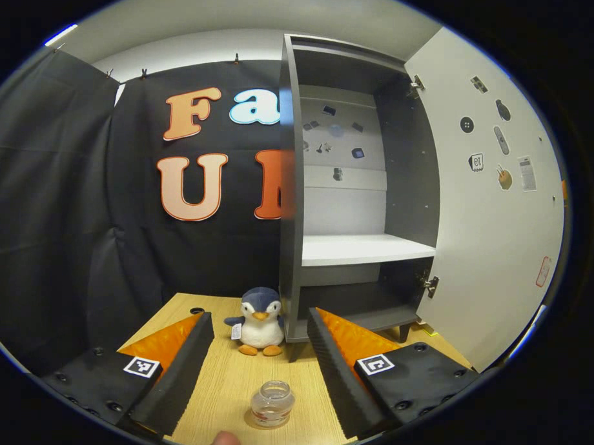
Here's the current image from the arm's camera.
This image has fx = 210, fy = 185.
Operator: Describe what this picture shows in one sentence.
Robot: A two-fingered gripper points toward a penguin plush and a small glass jar on a wooden table, beside a grey cabinet and a black cloth with colourful letters on it.
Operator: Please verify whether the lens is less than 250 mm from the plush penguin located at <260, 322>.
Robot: No.
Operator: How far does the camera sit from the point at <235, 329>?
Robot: 463 mm.
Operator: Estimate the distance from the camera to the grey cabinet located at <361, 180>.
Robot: 669 mm.
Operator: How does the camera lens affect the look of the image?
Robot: The wide fisheye lens bends straight lines and leaves the corners black.
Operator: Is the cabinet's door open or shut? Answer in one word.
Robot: Open
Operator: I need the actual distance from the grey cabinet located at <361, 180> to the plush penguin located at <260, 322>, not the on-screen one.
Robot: 573 mm.
